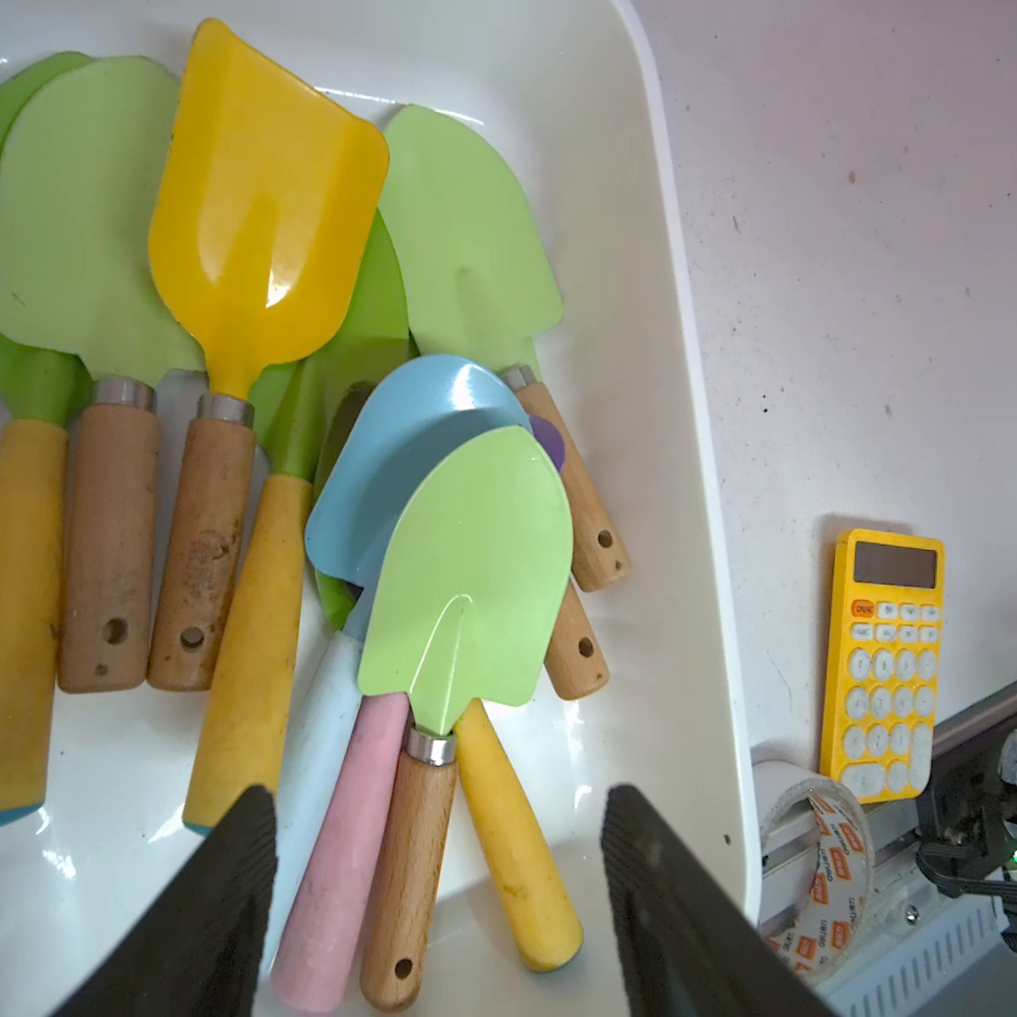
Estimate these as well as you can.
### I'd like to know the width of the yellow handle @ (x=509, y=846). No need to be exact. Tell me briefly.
Looks like 0.02m.

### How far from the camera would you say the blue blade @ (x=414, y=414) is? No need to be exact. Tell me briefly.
Estimated at 0.19m.

